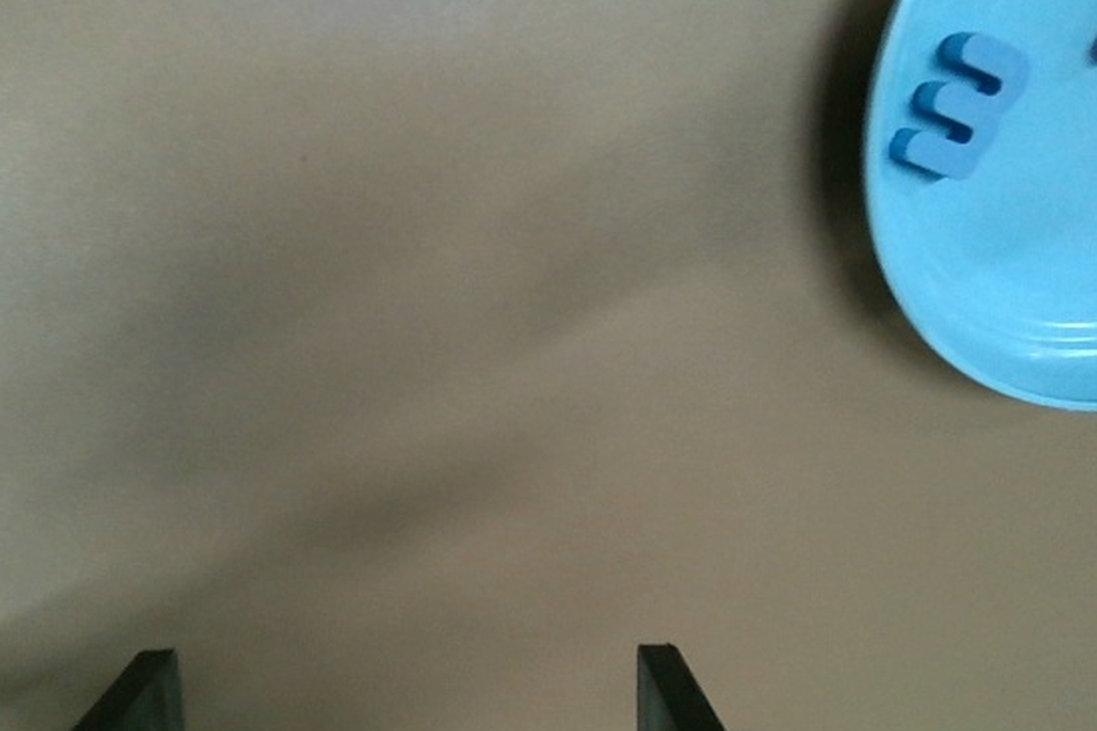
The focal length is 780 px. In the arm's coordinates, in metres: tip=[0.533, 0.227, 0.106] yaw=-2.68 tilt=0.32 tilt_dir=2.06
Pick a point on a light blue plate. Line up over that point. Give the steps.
Light blue plate: at (984, 202)
Spot straight below the gripper: (423, 415)
Offset right in the image ≈ 0.174 m
Offset up in the image ≈ 0.071 m
Image right, in the arm's axes = (cos(yaw), sin(yaw)) = (cos(-2.68), sin(-2.68)) = (-0.895, -0.445)
Image up, in the arm's axes = (-sin(yaw), cos(yaw)) = (0.445, -0.895)
Move = offset right × image right + offset up × image up = 0.174 × (-0.895, -0.445) + 0.071 × (0.445, -0.895) = (-0.124, -0.141) m
New position = tip + move = (0.533, 0.227) + (-0.124, -0.141) = (0.409, 0.086) m
Distance to move = √((-0.124)² + (-0.141)²) = 0.188 m
Lined up already (within 0.02 m)? 0.188 ≥ 0.02, so no
